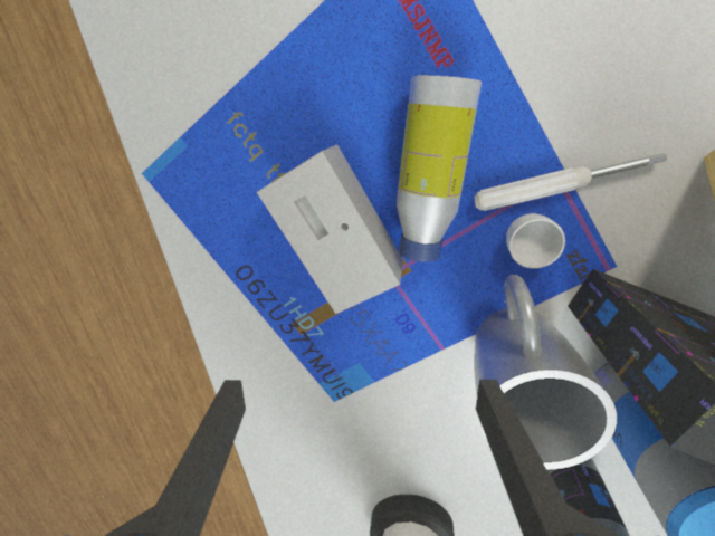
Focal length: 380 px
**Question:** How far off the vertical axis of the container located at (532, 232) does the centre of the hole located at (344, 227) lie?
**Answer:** 131 millimetres

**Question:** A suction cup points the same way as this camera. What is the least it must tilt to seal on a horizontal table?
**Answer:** 24°

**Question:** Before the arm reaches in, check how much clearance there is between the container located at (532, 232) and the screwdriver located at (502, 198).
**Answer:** 11 millimetres

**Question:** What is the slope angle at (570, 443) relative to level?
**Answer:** 89°

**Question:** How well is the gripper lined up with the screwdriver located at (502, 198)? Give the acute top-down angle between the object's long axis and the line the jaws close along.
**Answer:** 16°

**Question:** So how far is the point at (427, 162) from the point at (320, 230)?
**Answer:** 83 millimetres

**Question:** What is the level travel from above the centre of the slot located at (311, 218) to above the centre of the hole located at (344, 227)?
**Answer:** 23 millimetres

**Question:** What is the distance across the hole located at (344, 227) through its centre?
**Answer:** 6 millimetres

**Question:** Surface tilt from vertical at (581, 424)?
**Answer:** 1°

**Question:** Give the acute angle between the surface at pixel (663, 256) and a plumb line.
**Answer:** 90°

